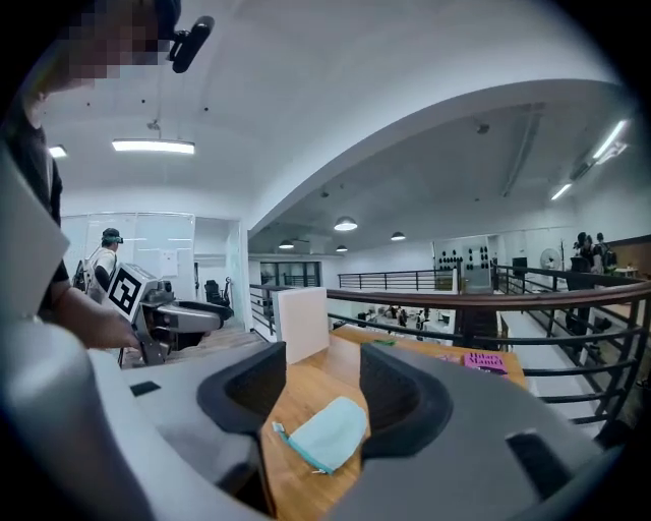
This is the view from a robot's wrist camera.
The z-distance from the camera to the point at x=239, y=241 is 2.8 m.
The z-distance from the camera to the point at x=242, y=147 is 2.1 m.
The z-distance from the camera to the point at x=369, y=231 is 6.3 m.
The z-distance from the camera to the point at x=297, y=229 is 5.8 m.
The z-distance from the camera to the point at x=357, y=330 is 0.9 m.
